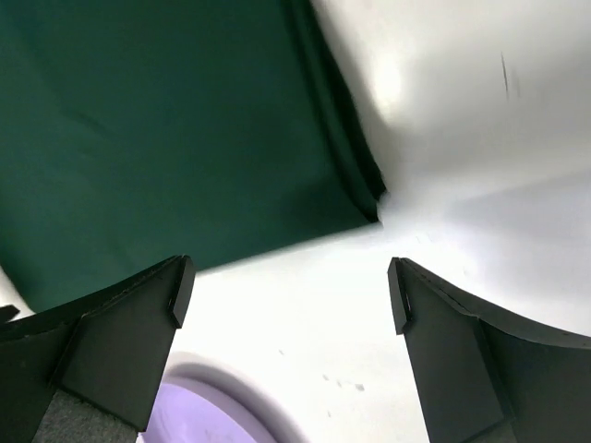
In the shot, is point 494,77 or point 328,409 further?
point 328,409

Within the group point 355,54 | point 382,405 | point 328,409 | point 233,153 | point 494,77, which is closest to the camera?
point 494,77

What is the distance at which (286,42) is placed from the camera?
0.560ft

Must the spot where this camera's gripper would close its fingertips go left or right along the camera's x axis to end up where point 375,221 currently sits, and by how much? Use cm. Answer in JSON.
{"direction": "right", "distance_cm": 4.3}

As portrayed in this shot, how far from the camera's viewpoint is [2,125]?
31.5 cm

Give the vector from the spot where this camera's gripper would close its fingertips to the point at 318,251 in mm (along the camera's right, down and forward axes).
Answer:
(14, 1, 69)

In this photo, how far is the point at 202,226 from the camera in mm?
246

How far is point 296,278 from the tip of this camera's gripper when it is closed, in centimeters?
8.8

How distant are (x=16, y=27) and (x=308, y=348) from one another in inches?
12.05

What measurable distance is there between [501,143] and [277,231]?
12.5cm

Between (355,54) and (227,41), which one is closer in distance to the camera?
(355,54)

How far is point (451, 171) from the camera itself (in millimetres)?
165

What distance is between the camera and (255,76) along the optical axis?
185mm

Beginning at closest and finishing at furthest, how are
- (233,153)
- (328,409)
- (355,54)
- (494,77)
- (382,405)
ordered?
(494,77), (355,54), (233,153), (382,405), (328,409)

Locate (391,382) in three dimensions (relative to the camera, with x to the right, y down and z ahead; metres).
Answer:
(0.057, 0.106, 0.234)

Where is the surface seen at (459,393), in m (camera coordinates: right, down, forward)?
(0.038, 0.043, 0.088)

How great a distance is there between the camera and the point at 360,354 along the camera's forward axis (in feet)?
0.777

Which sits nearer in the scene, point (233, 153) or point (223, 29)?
point (223, 29)

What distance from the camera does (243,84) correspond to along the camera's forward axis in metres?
0.190

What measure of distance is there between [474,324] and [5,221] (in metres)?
0.471

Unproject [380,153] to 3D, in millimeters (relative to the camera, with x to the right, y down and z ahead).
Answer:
(38, -32, 177)

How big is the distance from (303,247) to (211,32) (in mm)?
129

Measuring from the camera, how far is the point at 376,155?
0.178 metres

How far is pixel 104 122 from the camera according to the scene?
0.824 feet

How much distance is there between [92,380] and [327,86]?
0.479 ft

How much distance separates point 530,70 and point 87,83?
10.19 inches

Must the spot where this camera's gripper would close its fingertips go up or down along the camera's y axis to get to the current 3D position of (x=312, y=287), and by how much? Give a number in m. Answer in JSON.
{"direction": "down", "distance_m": 0.025}
